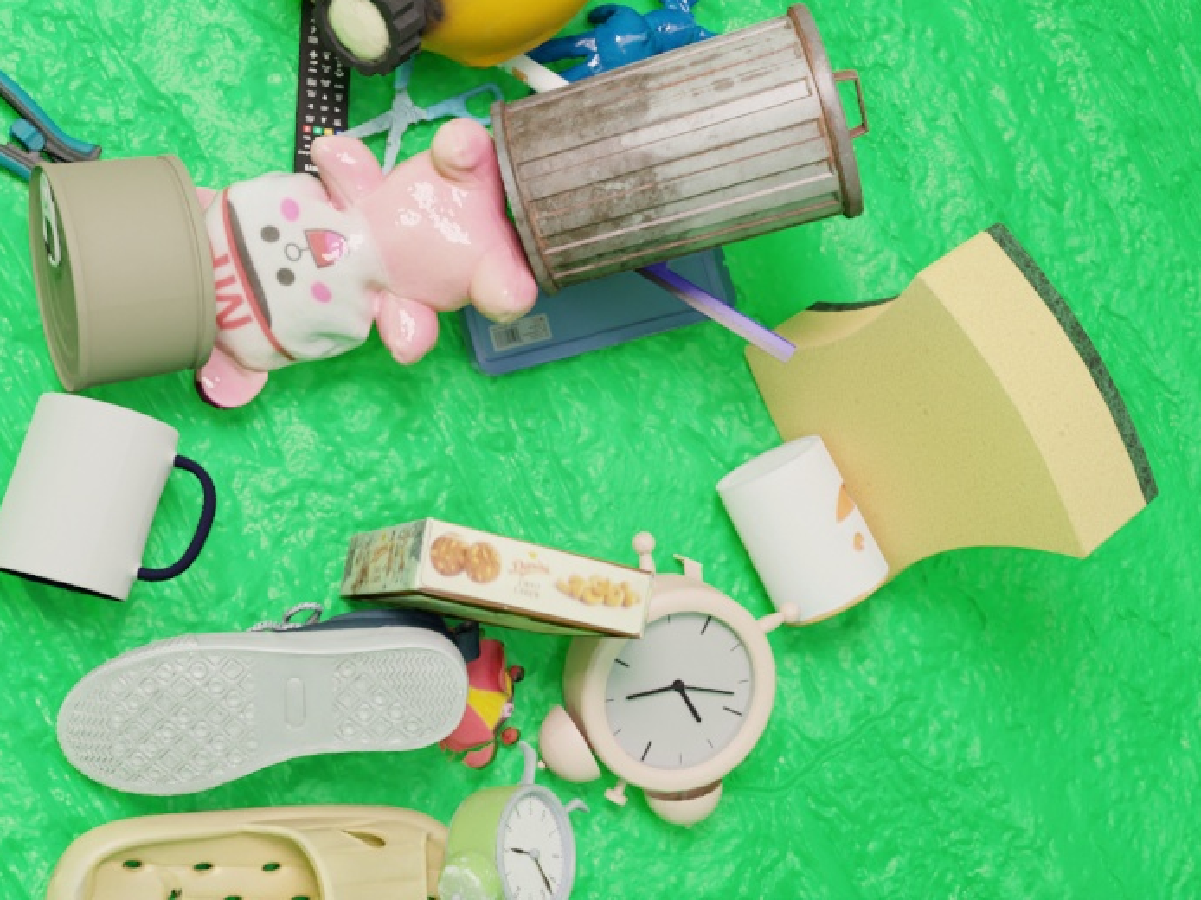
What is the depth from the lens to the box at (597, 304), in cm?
105.8
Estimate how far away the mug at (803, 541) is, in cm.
108.4
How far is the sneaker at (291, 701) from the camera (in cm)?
90.9
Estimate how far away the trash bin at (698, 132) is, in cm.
94.5
